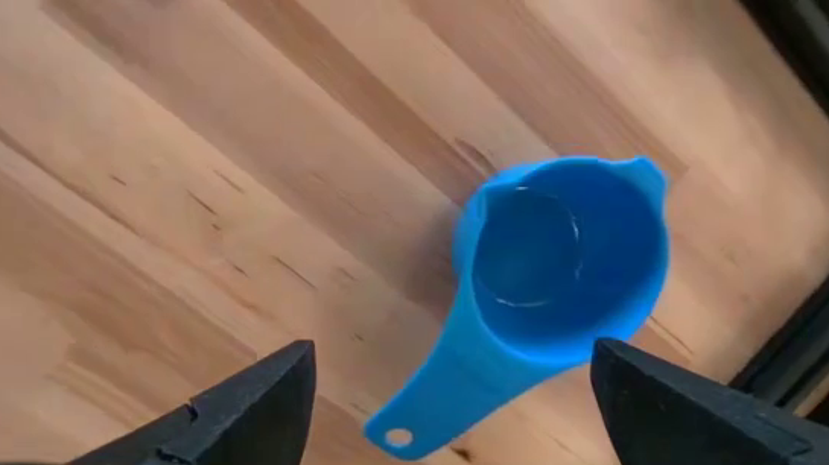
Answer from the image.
forward fingertip travel left to the blue measuring cup @ (560, 236) (centimeters): 11.4
